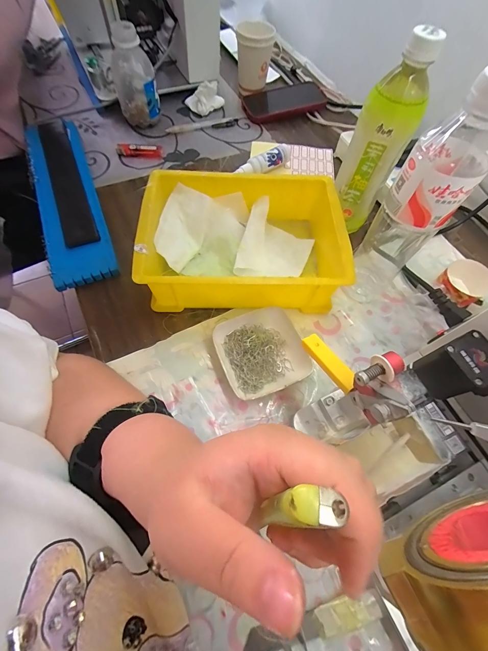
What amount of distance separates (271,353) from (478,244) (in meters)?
0.38

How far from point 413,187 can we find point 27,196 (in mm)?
678

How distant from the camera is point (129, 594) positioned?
0.19 meters

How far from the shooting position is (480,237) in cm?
44.5

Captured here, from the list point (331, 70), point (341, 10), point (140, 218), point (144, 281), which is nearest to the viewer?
point (144, 281)

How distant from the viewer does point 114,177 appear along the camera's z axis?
46.0cm

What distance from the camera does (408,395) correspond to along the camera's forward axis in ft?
0.67

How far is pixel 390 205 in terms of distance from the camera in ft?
0.90

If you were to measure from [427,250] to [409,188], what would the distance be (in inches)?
8.99

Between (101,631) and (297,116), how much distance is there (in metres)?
0.74

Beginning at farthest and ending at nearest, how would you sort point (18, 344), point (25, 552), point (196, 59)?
point (196, 59)
point (18, 344)
point (25, 552)

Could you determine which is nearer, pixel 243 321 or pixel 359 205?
pixel 243 321

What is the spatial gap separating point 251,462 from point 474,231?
529mm

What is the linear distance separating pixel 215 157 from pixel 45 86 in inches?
14.41

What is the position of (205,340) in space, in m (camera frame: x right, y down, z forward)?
(-0.047, 0.018, 0.346)

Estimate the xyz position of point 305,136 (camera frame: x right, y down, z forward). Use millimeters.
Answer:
(119, -366, 552)

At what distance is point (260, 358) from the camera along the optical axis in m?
0.33

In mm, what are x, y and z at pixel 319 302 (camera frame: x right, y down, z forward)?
(96, -29, 360)

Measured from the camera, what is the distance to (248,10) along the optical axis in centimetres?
71.7

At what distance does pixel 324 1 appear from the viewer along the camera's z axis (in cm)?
77.9

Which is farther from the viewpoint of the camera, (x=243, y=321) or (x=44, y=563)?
(x=243, y=321)

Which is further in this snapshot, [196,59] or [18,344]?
[196,59]

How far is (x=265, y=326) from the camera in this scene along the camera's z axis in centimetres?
35.1
